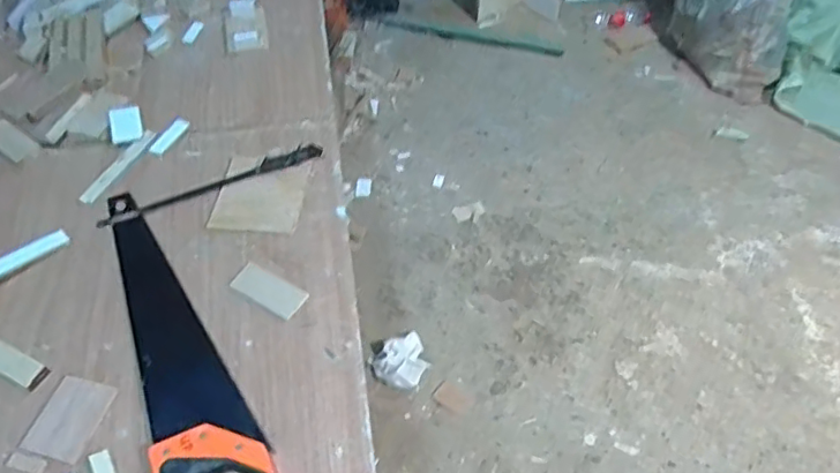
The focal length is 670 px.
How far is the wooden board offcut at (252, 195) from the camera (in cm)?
92.9
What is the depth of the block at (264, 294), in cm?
82.9
